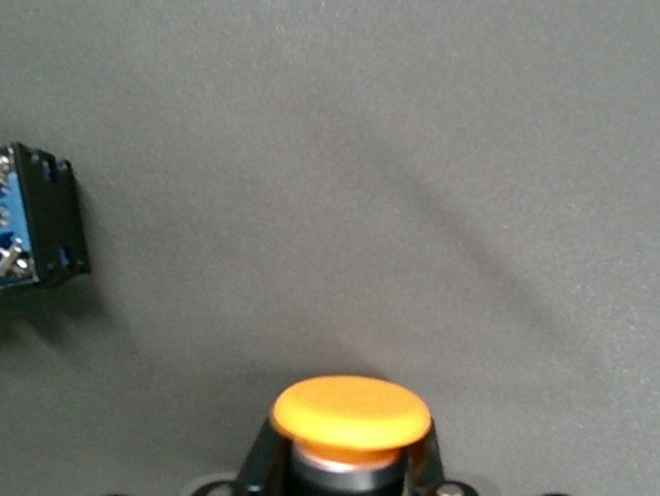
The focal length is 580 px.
Give me the difference in range between the spot at (257, 168) and the spot at (413, 484), the first being farther. I need it in cm. A rough figure will do.
Roughly 4 centimetres.

Between the spot at (166, 21) and the yellow button at pixel (349, 415), which is nearer the lens?
Closer: the yellow button at pixel (349, 415)

nearer the camera? the spot at (221, 279) or the spot at (371, 422)
The spot at (371, 422) is closest.

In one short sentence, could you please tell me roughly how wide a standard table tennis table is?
A standard table tennis table is about 1.525 metres wide.

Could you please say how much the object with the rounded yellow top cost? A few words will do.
Can't tell from a photo.

Relative to the camera, is the spot at (162, 77) farther off than the spot at (358, 487)? Return a boolean.
True

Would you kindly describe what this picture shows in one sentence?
A rounded yellow cap on a black base sits at the bottom edge, and a black and blue object with metal screws is at the left edge, against a plain grey surface.

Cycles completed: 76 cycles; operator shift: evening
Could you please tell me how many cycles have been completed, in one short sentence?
76 cycles have been completed.

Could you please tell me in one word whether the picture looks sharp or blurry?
Blurry

